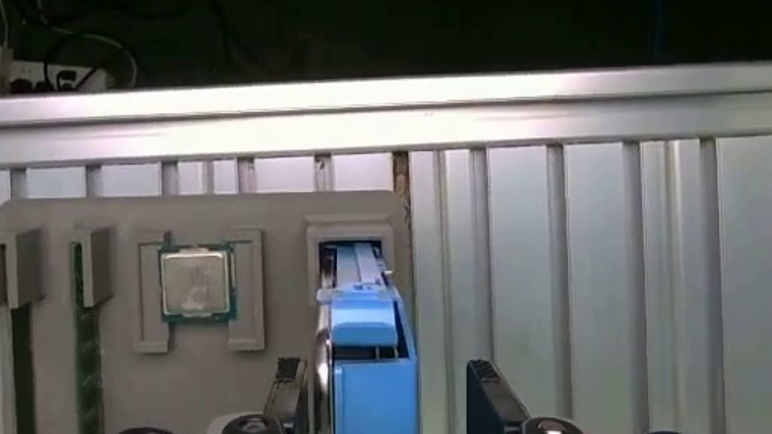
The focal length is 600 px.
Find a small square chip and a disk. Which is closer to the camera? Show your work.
Small square chip: pixel (197, 283), depth ≈ 28.9 cm
Disk: pixel (369, 386), depth ≈ 15.0 cm
Comparison: 15.0 < 28.9
Answer: disk
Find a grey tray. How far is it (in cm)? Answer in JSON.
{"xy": [275, 226], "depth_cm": 30.0}
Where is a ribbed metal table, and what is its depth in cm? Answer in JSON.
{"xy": [608, 286], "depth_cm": 31.0}
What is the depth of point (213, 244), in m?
0.29
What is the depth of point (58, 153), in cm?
30.9
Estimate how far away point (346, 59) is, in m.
1.15
